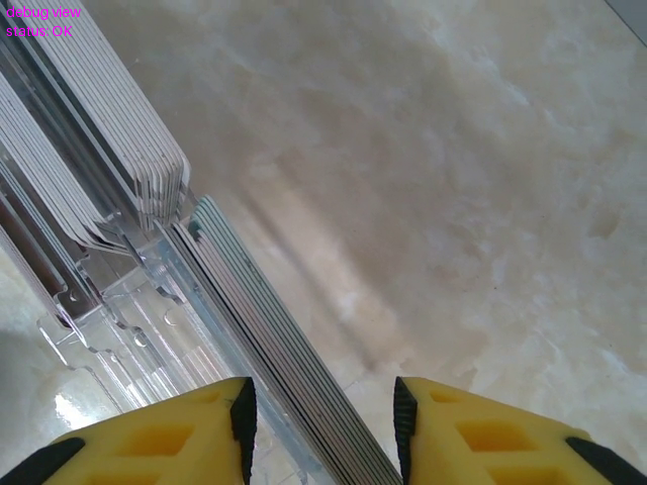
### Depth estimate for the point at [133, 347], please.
19.7 centimetres

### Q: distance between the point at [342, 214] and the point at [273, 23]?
10.4 centimetres

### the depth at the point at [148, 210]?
8.8 centimetres

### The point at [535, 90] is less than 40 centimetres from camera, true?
Yes

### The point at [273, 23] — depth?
20.1 centimetres

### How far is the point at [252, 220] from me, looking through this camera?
20.2 centimetres

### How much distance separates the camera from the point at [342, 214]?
20.5 centimetres

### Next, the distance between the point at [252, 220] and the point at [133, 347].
8.6 centimetres

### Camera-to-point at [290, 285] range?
20.4 centimetres

